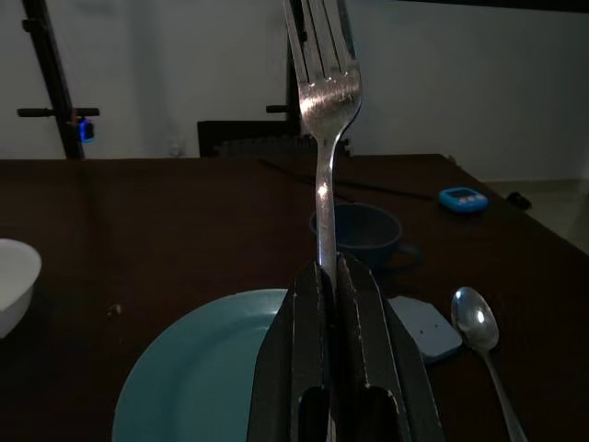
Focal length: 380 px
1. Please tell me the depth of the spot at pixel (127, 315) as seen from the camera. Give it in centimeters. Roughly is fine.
Approximately 34 cm.
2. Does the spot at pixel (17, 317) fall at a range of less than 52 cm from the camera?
yes
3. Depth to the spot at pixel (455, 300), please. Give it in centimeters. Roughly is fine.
That's 35 cm.
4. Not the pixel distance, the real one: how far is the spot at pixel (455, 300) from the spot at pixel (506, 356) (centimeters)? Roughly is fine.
Approximately 6 cm.
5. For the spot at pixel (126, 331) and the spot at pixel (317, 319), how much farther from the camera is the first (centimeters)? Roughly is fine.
Estimated 24 cm.
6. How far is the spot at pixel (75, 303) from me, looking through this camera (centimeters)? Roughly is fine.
Looks like 35 cm.
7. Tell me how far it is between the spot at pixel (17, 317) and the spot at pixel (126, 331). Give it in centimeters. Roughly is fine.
Roughly 8 cm.
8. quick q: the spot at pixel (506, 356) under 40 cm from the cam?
yes
